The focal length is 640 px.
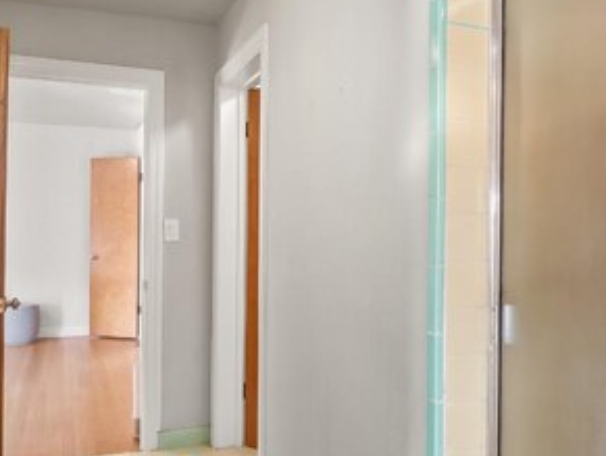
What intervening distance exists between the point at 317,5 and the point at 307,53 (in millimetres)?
169

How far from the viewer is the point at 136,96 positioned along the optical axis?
5.53m

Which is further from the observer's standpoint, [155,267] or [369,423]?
[155,267]

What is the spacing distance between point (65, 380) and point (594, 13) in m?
4.88

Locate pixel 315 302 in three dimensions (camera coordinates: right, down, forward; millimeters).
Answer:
(43, 260, 2202)

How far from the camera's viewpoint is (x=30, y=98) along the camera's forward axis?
18.9 ft

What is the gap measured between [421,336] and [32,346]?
6.15 meters

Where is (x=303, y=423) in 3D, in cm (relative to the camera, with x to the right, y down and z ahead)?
(0, 71, 229)

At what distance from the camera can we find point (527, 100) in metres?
1.47

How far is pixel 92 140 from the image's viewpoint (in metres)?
7.39

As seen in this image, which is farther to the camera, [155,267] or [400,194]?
[155,267]

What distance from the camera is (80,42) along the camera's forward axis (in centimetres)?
343

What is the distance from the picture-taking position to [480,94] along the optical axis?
155cm

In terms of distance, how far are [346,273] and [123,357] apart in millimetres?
4744

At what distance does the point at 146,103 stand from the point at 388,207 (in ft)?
7.30

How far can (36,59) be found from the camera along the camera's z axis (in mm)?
3321

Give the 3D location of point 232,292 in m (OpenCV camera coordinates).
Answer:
(-0.39, 0.36, 3.53)

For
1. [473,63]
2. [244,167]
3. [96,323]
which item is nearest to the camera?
[473,63]

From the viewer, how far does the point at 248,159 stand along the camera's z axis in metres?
3.50

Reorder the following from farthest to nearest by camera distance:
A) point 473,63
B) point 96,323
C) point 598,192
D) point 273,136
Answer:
point 96,323, point 273,136, point 473,63, point 598,192

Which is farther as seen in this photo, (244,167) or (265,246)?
(244,167)

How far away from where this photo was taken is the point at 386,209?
175 centimetres

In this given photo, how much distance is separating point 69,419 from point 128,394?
0.68 metres
